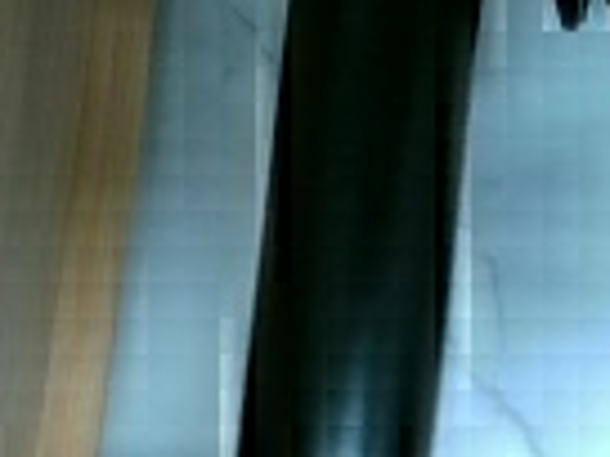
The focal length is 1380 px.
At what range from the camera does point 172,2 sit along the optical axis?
0.245m

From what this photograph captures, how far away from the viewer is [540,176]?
0.780 feet

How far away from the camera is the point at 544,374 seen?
0.765 feet

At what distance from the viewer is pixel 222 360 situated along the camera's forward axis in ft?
0.773

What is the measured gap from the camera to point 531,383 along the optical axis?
0.765 feet

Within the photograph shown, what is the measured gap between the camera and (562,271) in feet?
0.771

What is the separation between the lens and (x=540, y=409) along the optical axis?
0.232m

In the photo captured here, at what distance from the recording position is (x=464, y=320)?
0.772 ft

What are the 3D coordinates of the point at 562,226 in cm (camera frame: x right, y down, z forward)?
(4.4, 0.0, 23.6)

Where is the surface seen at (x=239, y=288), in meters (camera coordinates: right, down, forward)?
(-0.011, 0.010, 0.237)

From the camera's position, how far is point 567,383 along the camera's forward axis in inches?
9.15
